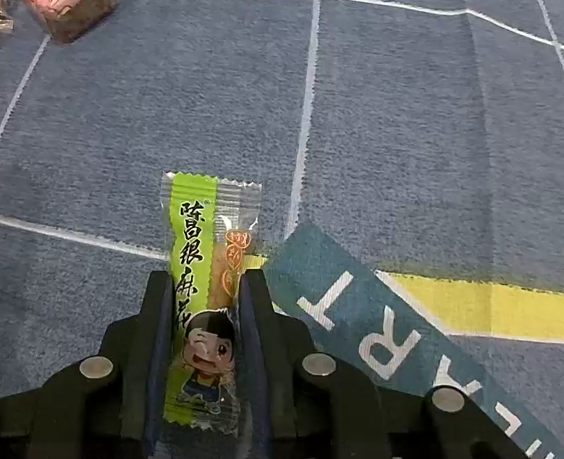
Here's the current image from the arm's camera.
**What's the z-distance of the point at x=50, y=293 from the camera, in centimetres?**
The camera is separated from the point at x=50, y=293 by 12.9 centimetres.

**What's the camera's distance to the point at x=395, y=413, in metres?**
In this image, the depth of the point at x=395, y=413 is roughly 0.077 metres.

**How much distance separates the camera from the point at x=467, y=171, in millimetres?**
The camera sees the point at x=467, y=171 at a depth of 144 millimetres.

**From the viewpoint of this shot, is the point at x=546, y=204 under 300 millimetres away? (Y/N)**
Y

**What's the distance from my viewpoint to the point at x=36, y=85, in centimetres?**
The point at x=36, y=85 sits 15.6 centimetres from the camera.

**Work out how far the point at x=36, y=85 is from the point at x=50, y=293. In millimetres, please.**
The direct distance between the point at x=36, y=85 and the point at x=50, y=293 works out to 94 millimetres.

